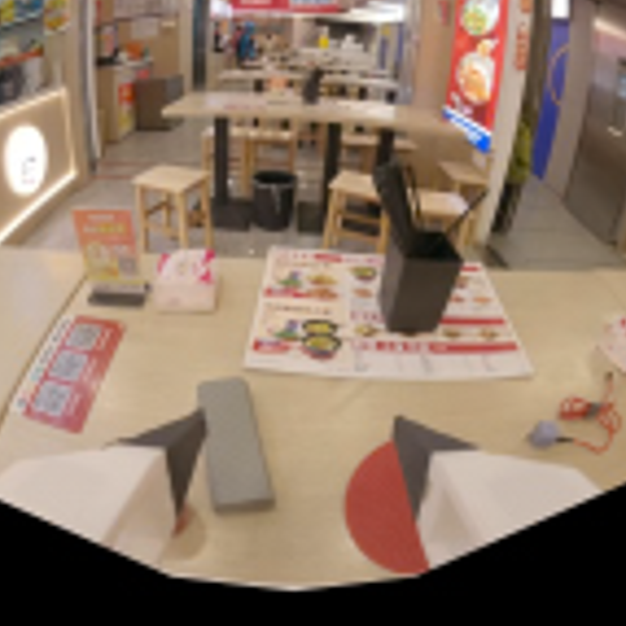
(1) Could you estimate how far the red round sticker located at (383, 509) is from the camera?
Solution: It's roughly 34.9 cm from the lens.
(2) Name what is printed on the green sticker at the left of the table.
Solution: The sticker is red; it has QR codes.
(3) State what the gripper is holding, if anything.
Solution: It isn't holding anything.
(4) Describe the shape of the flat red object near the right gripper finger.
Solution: Round, like a disc.
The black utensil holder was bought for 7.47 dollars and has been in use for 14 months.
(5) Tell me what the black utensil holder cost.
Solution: The black utensil holder cost 7.47 dollars.
